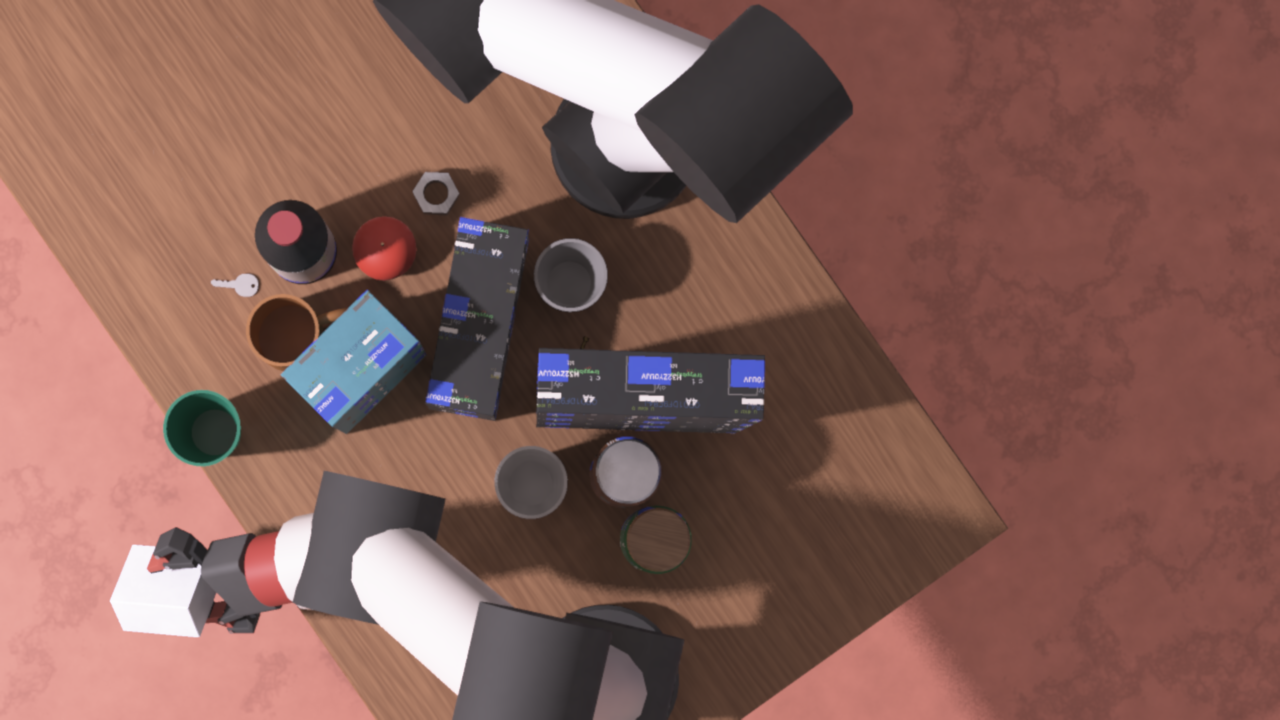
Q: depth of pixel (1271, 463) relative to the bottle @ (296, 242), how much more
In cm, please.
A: 99 centimetres
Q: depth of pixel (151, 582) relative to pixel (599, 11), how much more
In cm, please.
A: 35 centimetres
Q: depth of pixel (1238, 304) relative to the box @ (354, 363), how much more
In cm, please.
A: 102 centimetres
